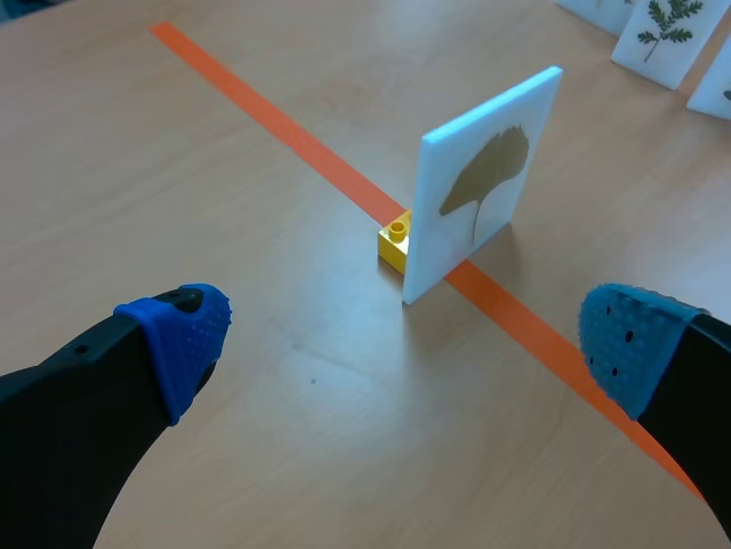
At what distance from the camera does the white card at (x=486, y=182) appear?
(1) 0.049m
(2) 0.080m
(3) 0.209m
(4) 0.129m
3
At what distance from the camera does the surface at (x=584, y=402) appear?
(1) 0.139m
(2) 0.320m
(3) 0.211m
3
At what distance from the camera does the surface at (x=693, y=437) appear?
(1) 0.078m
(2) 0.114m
1
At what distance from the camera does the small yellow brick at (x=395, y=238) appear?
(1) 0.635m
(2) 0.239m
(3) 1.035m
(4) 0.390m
2
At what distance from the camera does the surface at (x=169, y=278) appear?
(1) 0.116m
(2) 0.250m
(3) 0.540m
2
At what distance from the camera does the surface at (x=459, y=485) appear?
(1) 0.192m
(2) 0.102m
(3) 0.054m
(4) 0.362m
1
